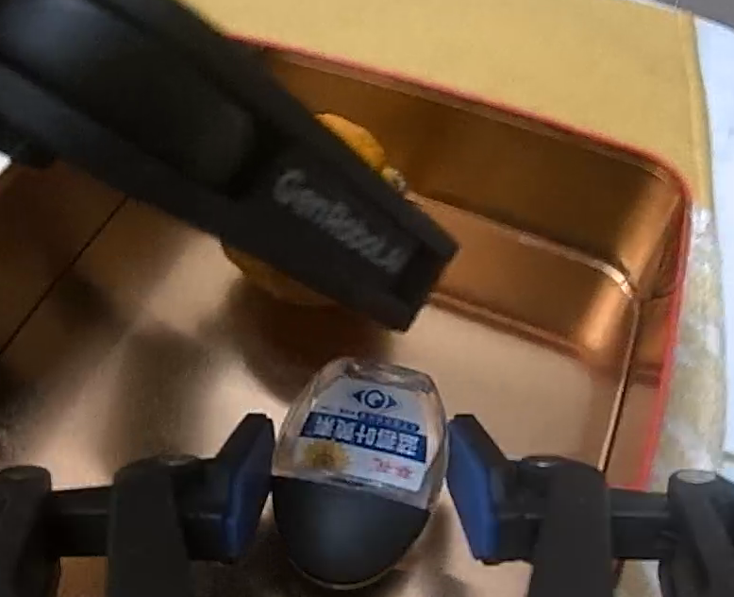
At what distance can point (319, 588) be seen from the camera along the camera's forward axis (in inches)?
6.81

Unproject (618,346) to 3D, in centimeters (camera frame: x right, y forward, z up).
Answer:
(8.1, 21.8, -1.6)

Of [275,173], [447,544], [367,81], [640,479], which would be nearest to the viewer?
[275,173]

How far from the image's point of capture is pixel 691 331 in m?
0.232

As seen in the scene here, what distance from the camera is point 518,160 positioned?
8.36 inches

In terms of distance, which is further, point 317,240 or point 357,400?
point 357,400

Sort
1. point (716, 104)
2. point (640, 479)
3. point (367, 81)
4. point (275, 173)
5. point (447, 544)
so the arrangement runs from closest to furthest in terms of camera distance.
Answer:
1. point (275, 173)
2. point (640, 479)
3. point (447, 544)
4. point (367, 81)
5. point (716, 104)

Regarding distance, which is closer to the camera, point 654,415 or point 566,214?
point 654,415

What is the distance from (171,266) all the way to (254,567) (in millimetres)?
109

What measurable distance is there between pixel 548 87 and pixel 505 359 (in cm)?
15.3

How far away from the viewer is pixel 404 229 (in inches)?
3.96

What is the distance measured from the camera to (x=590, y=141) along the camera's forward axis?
0.196m

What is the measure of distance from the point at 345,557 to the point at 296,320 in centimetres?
10.6

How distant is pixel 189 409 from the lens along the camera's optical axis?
0.206 meters

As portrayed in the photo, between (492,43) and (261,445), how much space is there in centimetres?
26.8

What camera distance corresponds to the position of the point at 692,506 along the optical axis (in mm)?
81

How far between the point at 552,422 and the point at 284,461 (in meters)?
0.101

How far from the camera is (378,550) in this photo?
0.132 metres

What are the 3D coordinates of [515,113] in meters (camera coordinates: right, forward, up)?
(0.044, 0.201, 0.054)

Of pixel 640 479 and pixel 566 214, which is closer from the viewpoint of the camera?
pixel 640 479

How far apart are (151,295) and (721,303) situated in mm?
205

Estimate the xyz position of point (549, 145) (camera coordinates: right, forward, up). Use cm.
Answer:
(5.5, 20.4, 4.6)

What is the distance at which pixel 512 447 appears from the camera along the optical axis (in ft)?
0.666
